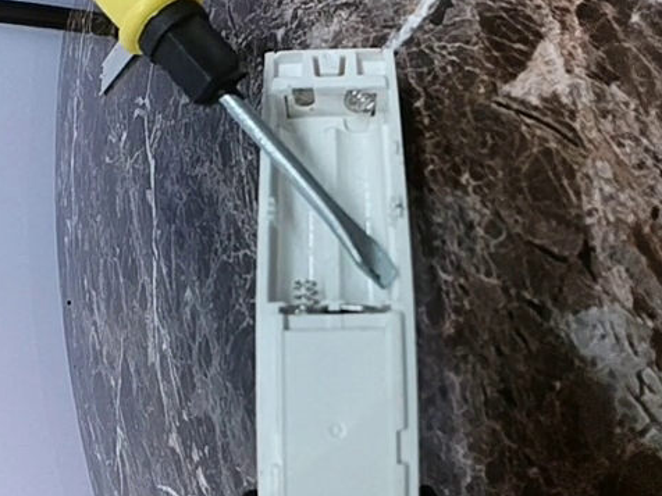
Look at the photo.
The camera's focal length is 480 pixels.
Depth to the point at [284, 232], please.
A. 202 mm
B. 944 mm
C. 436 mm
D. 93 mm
D
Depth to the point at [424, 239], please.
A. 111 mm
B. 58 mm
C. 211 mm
A
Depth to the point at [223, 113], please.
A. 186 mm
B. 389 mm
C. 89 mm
A
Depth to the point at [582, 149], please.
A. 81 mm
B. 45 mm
A
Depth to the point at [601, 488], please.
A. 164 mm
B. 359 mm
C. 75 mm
C
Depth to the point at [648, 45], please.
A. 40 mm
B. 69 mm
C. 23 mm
B
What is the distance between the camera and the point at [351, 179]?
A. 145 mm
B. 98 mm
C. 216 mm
B
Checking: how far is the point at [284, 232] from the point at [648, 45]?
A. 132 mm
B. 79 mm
B
